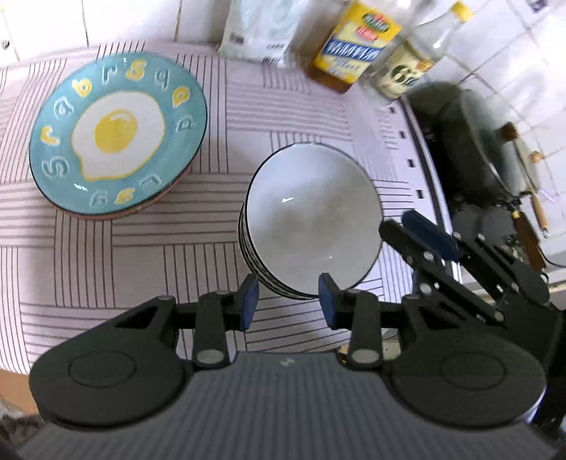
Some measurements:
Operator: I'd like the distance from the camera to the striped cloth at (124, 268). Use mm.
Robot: 227
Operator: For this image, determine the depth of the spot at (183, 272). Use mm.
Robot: 249
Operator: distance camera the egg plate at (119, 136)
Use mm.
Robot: 235
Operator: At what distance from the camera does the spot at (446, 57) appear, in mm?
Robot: 393
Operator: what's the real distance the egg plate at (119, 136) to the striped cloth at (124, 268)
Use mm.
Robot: 140
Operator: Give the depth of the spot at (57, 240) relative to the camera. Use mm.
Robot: 204
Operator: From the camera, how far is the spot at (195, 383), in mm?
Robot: 51
